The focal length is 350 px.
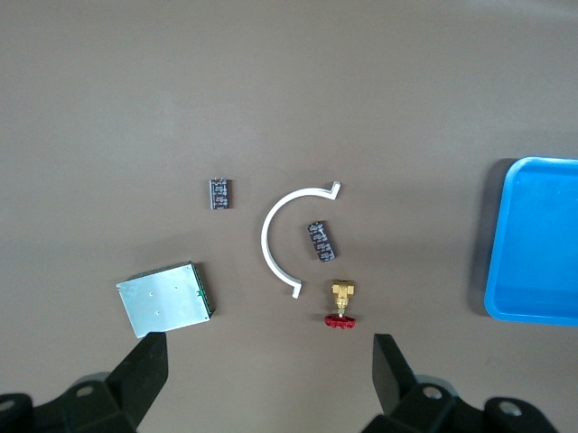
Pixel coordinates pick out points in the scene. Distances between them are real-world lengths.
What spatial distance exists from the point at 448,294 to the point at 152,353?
1.832 ft

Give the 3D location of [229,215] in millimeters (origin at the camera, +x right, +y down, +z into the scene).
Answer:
(-102, -9, 577)

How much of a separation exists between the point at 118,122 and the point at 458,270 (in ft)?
1.984

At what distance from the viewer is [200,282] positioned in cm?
56.9

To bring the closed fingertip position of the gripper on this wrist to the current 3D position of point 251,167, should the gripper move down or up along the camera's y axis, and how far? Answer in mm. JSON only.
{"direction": "up", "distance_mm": 148}

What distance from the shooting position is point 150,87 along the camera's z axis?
54.7 centimetres

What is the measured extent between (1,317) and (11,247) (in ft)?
0.429

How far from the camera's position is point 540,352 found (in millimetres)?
601

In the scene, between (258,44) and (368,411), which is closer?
(258,44)

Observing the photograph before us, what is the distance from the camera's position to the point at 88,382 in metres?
0.110

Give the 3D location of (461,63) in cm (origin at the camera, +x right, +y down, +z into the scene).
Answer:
(25.9, -23.9, 52.9)

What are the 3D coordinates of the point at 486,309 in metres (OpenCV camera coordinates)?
(0.331, 0.153, 0.591)

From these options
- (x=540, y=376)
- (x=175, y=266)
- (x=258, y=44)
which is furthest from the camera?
(x=540, y=376)

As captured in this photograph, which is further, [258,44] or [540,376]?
[540,376]

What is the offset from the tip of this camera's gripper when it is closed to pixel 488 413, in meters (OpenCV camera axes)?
(0.065, -0.008, -0.068)

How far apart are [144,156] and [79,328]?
13.06 inches

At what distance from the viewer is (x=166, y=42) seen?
53.6 cm

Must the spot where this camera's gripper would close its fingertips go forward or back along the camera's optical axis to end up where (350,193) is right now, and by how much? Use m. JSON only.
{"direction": "forward", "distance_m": 0.401}

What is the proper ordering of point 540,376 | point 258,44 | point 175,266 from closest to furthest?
point 258,44 < point 175,266 < point 540,376

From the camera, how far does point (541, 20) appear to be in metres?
0.516

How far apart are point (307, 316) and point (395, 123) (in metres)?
0.349

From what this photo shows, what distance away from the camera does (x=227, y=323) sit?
23.94 inches

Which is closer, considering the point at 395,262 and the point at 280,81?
the point at 280,81

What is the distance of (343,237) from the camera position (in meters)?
0.577

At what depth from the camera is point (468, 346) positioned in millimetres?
602

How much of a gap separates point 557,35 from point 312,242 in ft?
1.582

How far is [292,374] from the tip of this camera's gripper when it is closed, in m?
0.503
